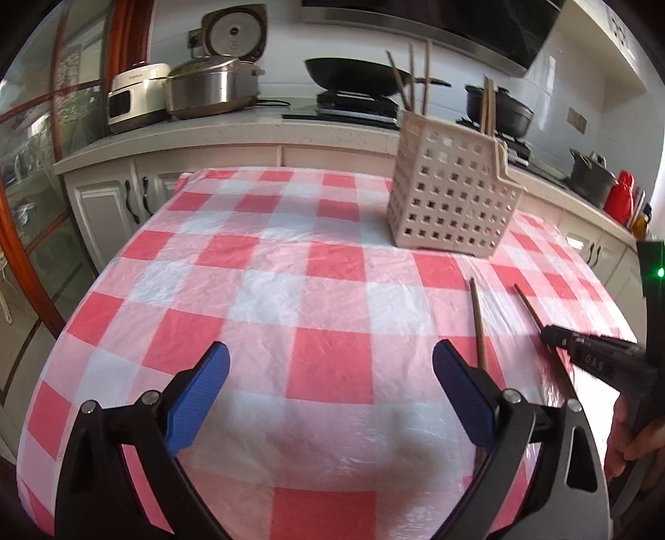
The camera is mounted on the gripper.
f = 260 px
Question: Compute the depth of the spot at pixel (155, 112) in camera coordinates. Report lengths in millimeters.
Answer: 567mm.

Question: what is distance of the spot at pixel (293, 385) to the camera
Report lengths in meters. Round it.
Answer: 0.15m.

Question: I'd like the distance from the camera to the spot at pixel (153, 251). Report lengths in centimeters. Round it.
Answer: 24cm.

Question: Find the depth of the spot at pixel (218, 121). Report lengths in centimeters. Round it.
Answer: 45cm.

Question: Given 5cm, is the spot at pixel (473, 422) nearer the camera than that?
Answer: No.

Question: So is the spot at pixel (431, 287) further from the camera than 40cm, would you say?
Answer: No.

